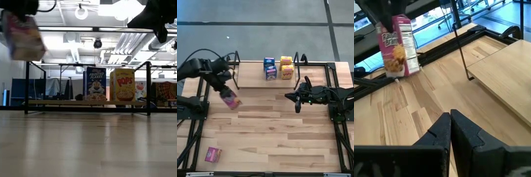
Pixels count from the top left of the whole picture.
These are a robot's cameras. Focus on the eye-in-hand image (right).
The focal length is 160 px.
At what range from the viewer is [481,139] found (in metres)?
0.07

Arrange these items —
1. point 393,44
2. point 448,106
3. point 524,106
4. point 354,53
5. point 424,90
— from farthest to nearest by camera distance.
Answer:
point 354,53
point 424,90
point 448,106
point 393,44
point 524,106

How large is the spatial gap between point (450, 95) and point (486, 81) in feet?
0.40

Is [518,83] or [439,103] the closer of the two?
[518,83]

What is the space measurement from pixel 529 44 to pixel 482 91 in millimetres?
194

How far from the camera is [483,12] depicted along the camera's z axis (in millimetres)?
3262

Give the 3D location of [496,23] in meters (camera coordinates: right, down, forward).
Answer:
(0.896, -1.080, 2.684)

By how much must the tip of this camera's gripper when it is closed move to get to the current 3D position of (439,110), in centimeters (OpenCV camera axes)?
(-1.4, 4.2, 33.7)

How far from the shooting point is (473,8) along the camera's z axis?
343.5cm

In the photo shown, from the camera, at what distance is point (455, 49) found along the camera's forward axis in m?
0.68

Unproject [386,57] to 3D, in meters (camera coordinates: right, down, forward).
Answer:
(-0.133, -0.074, 0.370)

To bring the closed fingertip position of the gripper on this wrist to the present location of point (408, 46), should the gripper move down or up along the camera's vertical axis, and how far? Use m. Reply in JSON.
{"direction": "up", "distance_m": 0.113}

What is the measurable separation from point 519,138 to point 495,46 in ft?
1.24

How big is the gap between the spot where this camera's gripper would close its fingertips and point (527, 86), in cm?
30.5

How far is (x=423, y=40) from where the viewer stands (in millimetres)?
3047

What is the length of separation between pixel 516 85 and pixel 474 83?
137 millimetres

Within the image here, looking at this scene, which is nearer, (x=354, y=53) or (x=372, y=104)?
(x=372, y=104)

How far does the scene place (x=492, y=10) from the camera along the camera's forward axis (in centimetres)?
320.9

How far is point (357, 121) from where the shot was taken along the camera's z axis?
0.52 m

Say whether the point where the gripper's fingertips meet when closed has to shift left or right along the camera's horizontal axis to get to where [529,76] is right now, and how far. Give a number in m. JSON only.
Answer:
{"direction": "right", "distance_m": 0.193}

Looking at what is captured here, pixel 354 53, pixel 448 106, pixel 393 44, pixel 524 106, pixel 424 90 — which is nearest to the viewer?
pixel 524 106

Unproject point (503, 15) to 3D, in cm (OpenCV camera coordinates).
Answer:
(105.2, -126.1, 281.8)

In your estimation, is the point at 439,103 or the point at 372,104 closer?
the point at 439,103

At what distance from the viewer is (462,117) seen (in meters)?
0.09

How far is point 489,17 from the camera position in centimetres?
296.5

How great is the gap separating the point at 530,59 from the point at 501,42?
8.50 inches

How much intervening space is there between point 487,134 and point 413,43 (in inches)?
12.83
